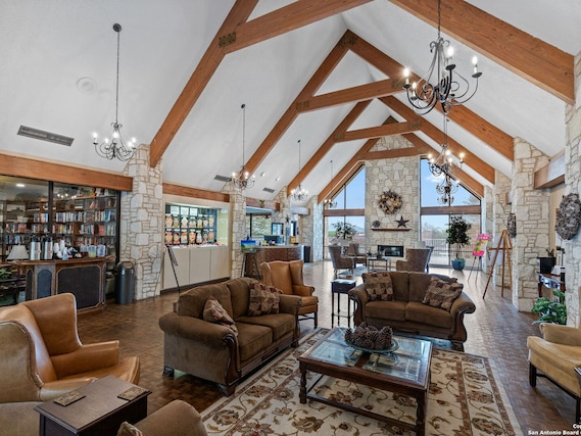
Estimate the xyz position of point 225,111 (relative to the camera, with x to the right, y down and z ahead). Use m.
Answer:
(-1.56, -2.54, 7.13)

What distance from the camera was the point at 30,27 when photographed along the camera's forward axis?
3939 mm

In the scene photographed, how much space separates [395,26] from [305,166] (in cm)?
666

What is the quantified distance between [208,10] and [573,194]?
20.0 feet

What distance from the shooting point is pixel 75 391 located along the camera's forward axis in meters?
1.66

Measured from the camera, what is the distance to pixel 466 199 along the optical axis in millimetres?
12046

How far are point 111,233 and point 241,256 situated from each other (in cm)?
372

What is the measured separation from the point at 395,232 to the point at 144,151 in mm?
10309

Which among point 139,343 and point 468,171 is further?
point 468,171

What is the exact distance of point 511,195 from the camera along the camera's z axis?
769 cm

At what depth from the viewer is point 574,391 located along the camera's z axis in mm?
2537

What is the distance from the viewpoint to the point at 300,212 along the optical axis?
43.8 feet

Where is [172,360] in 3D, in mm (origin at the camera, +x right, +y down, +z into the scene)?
(-1263, 1521, 3183)

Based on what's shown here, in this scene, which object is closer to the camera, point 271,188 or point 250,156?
point 250,156

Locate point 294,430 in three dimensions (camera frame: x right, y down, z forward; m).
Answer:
(0.03, 1.70, 2.40)

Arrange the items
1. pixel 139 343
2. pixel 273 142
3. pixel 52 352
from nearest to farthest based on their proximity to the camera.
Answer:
1. pixel 52 352
2. pixel 139 343
3. pixel 273 142

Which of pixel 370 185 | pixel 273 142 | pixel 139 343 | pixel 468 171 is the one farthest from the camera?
pixel 370 185

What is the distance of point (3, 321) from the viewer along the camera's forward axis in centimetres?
185

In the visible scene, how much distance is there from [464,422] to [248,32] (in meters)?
6.14

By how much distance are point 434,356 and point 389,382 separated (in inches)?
73.7

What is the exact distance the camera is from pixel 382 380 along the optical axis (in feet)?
7.90

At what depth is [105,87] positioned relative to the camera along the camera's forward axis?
513cm

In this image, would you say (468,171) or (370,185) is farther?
(370,185)
